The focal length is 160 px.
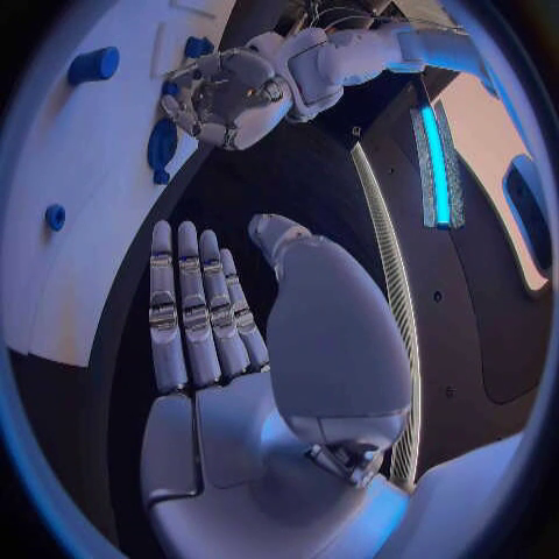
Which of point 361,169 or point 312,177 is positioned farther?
point 361,169

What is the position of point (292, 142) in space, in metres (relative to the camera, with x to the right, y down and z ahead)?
(0.167, -1.061, 1.306)

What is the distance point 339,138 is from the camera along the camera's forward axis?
203.7 cm

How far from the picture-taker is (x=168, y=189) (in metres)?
0.27

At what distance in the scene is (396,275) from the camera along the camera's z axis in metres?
1.36

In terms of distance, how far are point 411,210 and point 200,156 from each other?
1864 mm

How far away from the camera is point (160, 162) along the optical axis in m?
0.17

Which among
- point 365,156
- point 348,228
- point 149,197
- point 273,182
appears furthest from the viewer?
point 365,156

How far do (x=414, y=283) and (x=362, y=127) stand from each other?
2032 millimetres

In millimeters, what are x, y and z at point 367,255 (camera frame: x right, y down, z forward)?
(913, -181, 1399)

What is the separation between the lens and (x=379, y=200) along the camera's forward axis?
5.418 ft

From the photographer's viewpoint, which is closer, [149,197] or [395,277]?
[149,197]

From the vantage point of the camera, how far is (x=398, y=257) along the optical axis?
135.1 cm

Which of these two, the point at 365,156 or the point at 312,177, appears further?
the point at 365,156

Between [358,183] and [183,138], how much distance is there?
89.52 inches

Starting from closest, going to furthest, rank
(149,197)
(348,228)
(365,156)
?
(149,197)
(348,228)
(365,156)

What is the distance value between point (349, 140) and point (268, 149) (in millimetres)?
1872

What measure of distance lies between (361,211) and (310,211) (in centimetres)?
93.9

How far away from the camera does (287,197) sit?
102.6 centimetres

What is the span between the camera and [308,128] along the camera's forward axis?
1610 millimetres

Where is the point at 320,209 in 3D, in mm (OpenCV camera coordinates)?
(365, -450, 1191)

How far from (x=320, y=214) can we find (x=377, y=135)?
175.1 centimetres

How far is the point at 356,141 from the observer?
2.01m
